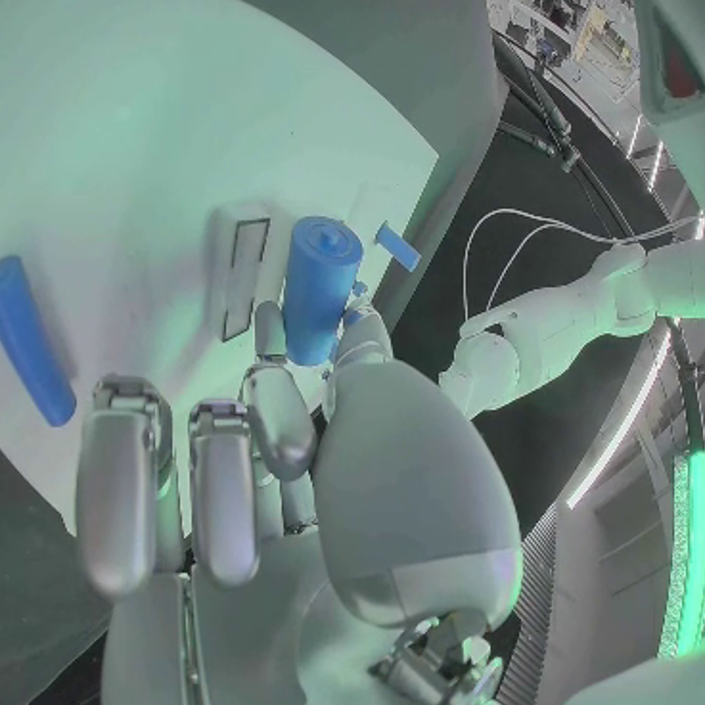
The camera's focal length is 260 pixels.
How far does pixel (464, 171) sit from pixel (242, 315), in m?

0.509 m

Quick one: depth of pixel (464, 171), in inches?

17.7 in

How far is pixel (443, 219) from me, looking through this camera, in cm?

52.2 cm

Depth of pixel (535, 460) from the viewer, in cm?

81.8 cm

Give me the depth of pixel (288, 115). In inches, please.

3.7 in

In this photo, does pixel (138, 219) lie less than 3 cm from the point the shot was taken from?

no

